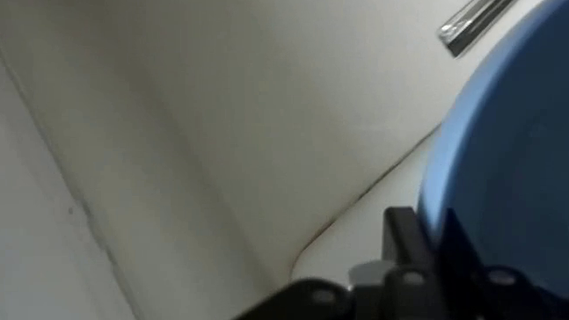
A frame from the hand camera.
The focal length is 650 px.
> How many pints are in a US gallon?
8 pints
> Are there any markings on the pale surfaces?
Yes, there are thin dark lines along some of their edges.
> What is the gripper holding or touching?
It appears to be gripping the rim of a blue, bowl-like object.
> Point (40, 204) is how far from the camera? Measure in mm.
357 millimetres
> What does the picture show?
A black gripper is at the rim of a blue, rounded, bowl-like object, with off-white surfaces and a shiny metal piece nearby.
